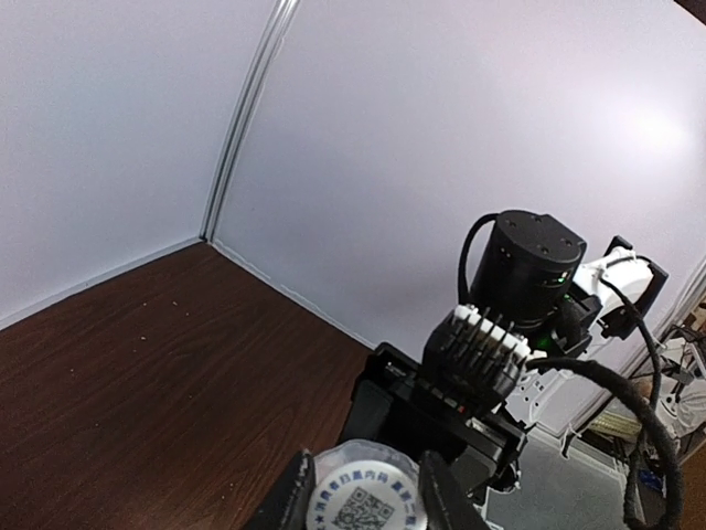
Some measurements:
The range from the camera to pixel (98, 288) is 0.563 m.
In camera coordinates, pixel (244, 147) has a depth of 0.791 m.
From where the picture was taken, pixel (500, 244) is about 0.200 m away.
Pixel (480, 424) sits 0.175 m from the camera.
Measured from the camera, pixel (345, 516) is 0.077 m away.
